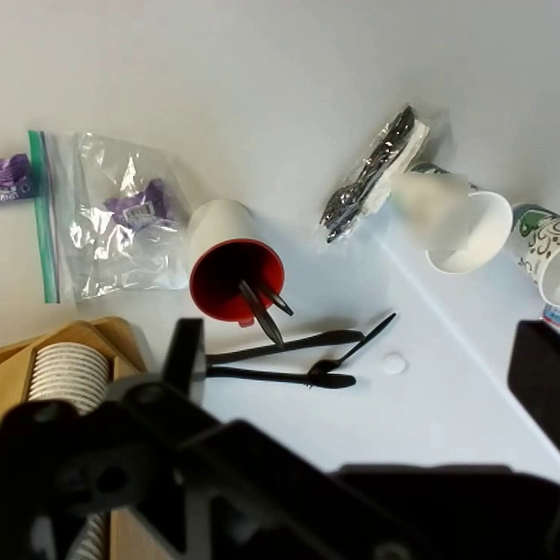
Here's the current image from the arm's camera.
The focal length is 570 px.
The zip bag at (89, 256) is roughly 14 cm across.
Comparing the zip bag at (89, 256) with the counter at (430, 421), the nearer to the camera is the zip bag.
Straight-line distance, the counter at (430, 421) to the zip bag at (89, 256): 55 cm.
